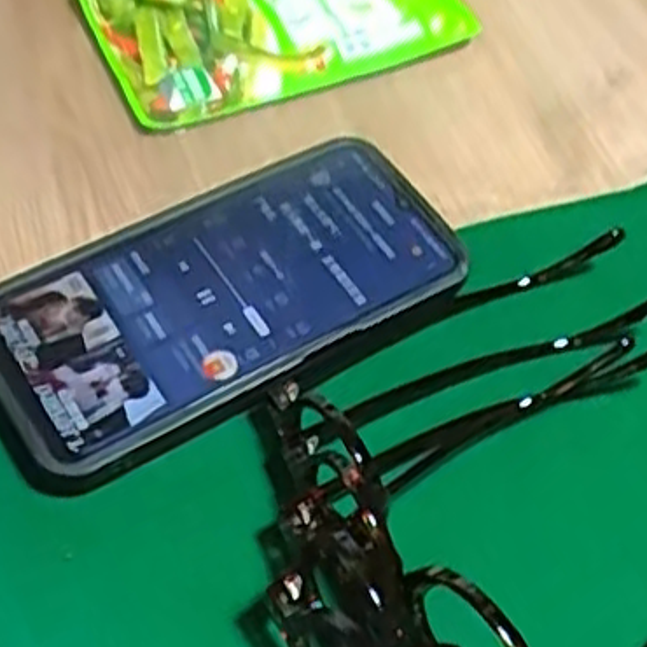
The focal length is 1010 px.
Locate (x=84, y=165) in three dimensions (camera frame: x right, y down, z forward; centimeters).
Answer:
(-9.5, -6.2, 40.6)

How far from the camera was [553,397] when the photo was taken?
0.340 metres

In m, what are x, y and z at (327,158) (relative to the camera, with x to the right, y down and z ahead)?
(0.002, -0.063, 0.392)

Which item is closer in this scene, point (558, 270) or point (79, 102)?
point (558, 270)

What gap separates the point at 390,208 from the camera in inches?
14.92

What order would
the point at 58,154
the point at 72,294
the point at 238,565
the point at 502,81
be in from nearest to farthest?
the point at 238,565, the point at 72,294, the point at 58,154, the point at 502,81

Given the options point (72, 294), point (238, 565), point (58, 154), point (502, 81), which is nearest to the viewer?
point (238, 565)

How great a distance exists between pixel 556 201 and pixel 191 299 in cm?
15.2

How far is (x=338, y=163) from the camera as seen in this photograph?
0.389 m

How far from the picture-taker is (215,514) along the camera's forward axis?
311 millimetres

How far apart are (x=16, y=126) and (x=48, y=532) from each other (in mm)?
184

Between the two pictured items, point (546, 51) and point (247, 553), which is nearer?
point (247, 553)

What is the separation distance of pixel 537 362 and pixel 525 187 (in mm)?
89

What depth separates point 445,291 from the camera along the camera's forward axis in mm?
359

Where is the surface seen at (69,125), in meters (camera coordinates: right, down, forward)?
(-0.101, -0.078, 0.406)

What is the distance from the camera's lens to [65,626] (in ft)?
0.934

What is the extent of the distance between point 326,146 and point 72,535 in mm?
179

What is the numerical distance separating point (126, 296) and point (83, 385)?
39 millimetres

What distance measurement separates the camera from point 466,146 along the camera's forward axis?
420 millimetres

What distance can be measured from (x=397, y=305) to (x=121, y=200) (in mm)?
128

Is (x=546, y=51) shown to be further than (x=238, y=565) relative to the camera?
Yes

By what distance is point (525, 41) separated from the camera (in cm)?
46.2

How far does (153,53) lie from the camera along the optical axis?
1.444 feet
